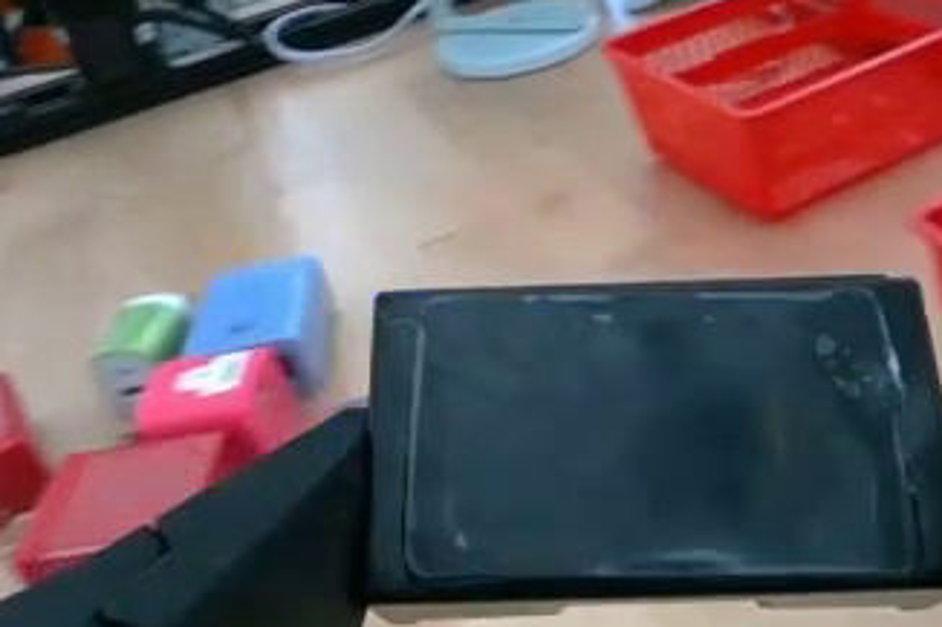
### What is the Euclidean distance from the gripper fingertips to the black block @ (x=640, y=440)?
1.7cm

